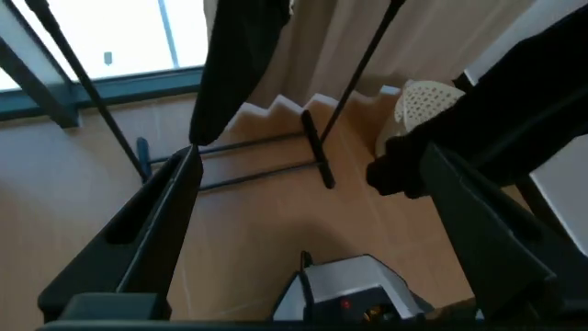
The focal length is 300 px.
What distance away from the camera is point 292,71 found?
132.3 centimetres

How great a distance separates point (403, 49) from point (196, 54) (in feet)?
3.06

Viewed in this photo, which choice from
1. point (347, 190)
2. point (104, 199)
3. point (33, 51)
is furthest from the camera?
point (347, 190)

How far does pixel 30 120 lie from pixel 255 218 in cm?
106.0

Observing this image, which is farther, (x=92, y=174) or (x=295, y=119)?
(x=295, y=119)

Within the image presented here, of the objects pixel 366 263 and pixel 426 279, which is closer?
pixel 366 263

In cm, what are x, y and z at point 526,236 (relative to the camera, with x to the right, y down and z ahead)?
(10.5, 3.1, 13.2)

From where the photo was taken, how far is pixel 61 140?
127.5cm

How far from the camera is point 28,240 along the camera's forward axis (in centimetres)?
109.1

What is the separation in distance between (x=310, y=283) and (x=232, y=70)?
70.8cm

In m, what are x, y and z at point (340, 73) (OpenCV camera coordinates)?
(0.232, -0.433, 1.395)

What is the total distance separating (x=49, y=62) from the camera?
1.10m

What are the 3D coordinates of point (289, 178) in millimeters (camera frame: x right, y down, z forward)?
(-3, 58, 1383)

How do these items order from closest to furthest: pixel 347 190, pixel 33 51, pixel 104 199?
pixel 33 51, pixel 104 199, pixel 347 190

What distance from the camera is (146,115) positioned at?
137.9 cm

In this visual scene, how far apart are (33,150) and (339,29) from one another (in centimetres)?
133.6

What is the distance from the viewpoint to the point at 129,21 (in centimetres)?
109.8

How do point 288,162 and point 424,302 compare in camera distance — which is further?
point 288,162

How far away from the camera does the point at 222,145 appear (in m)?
1.39

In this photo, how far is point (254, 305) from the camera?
113.8 cm

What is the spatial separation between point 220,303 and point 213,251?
0.644 ft

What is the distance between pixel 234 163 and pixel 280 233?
376 millimetres

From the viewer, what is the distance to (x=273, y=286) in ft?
3.87
